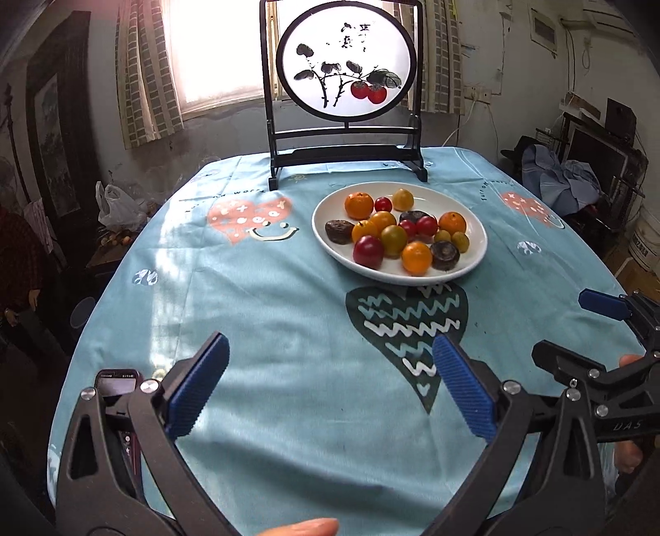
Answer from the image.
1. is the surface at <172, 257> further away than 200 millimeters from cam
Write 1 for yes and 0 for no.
1
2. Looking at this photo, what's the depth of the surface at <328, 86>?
466 millimeters.
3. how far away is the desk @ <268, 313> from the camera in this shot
273 millimeters.
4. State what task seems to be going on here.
Possibly picking items from a plate
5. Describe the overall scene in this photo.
A table covered with a patterned cloth stands in a cluttered room in front of a bright, curtained window. On it are an oval plate of round fruit and vegetable-like items and a dark-framed decorative stand with a round painted panel. Black grippers with blue pads reach in from the bottom and right edges, and a few fingertips are visible.
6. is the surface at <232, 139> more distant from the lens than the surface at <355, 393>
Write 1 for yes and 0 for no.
1
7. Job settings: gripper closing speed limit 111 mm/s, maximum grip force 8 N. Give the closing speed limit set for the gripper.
The gripper closing speed limit is 111 mm/s.
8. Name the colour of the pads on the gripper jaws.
Blue
